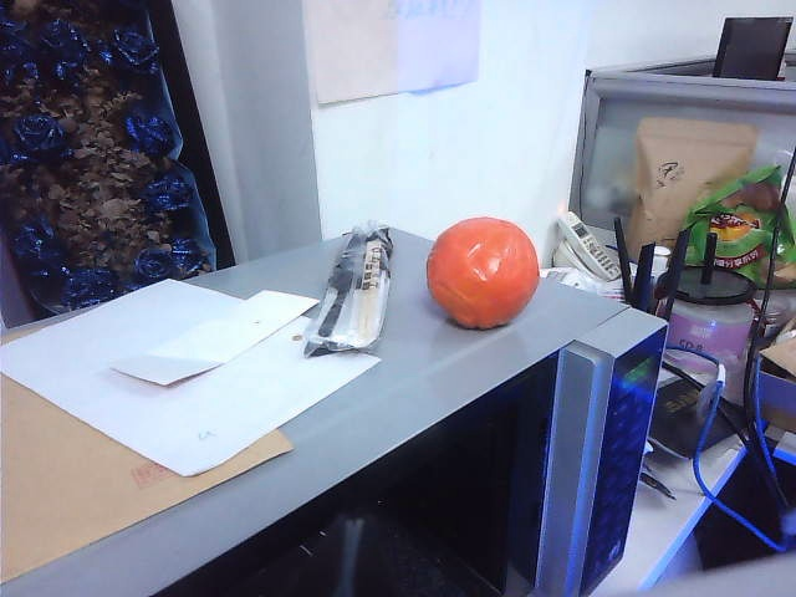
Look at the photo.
1. Is the orange at pixel 484,271's width under 4 cm?
no
2. Of the plastic-wrapped packet at pixel 351,286 and the orange at pixel 484,271, which lies nearer to the camera?
the orange
3. how far is it the brown envelope at pixel 76,485 to the orange at pixel 484,271
24.1 cm
4. Find the distance between the brown envelope at pixel 76,485 and the camera.
25.5 cm
